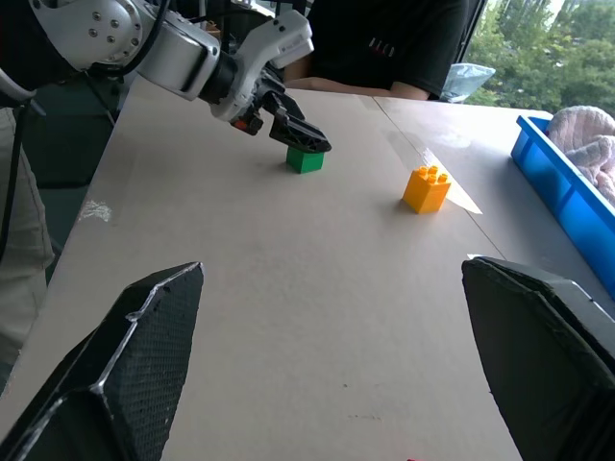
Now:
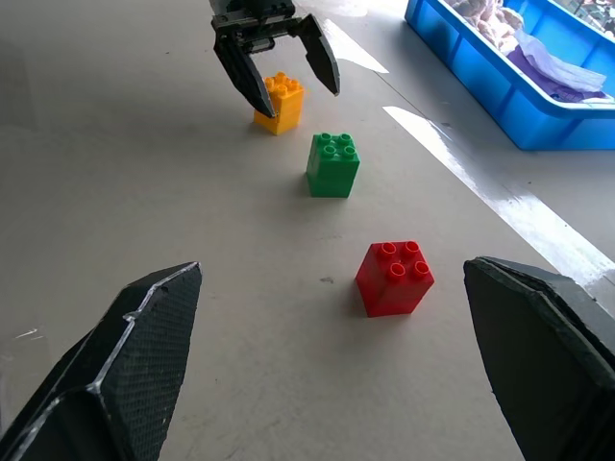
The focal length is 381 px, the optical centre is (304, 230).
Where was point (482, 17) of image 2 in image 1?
[603, 168]
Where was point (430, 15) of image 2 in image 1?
[539, 159]
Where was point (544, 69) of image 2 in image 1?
out of view
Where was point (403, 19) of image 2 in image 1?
[509, 156]
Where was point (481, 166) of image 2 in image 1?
hidden
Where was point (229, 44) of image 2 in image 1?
moved
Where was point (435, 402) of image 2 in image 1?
out of view
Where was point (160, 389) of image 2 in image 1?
on the gripper
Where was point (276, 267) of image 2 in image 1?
[292, 441]
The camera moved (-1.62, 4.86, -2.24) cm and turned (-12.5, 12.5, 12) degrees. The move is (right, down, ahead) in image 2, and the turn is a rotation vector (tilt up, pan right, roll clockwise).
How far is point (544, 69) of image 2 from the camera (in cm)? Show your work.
Same point in image 1: out of view, so can't triangulate
Depth by eye ≈ 43.8 cm
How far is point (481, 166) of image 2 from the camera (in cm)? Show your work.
Same point in image 1: hidden, so can't triangulate
Depth by eye ≈ 36.2 cm
